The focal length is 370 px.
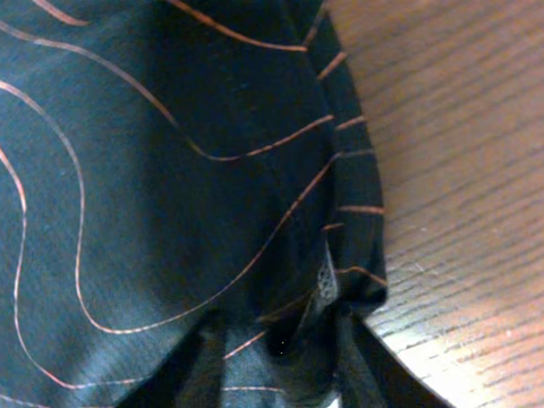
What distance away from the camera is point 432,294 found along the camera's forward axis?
3.78 inches

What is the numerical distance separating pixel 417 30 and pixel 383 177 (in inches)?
1.34

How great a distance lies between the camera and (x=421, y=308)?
0.10 meters

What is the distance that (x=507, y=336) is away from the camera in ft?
0.32

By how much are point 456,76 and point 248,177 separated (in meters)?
0.05

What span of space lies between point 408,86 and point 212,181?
51mm

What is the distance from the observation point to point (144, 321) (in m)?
0.10

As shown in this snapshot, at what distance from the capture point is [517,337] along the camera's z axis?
9.8 cm

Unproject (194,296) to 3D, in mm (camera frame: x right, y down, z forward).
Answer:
(-20, 24, 95)

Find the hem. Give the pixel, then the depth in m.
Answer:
[354, 243], 0.090 m

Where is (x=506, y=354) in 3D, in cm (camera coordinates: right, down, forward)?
(6.4, 4.1, 9.9)

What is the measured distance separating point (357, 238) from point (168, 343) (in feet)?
0.19

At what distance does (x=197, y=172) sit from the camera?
0.289ft

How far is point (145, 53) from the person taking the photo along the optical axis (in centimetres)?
8.2

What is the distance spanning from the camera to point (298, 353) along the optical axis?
0.314 ft
